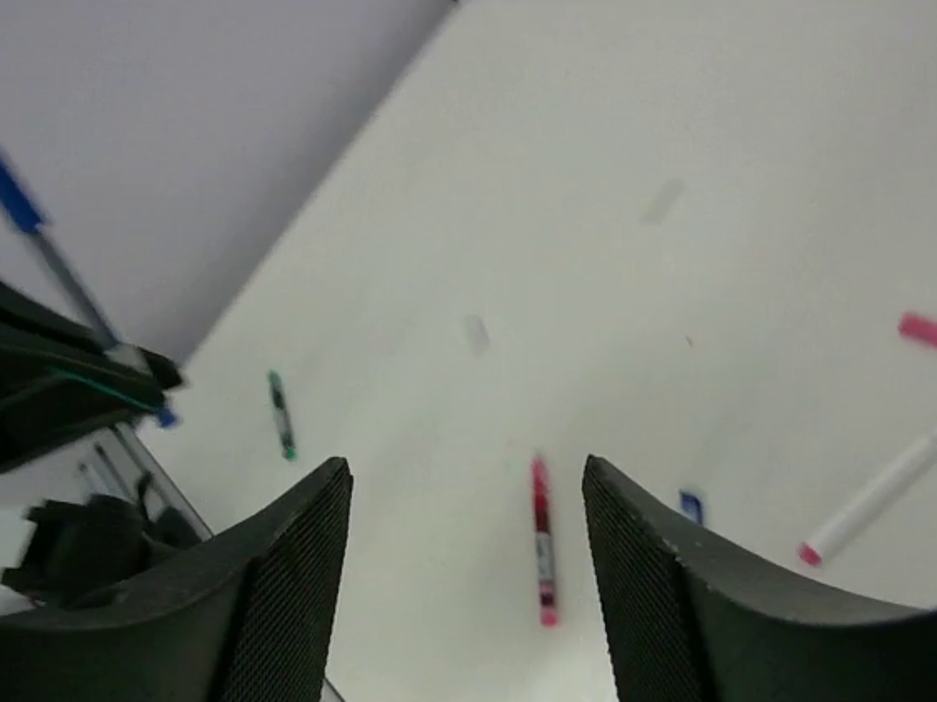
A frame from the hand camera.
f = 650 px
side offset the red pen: Right by 2.0 in
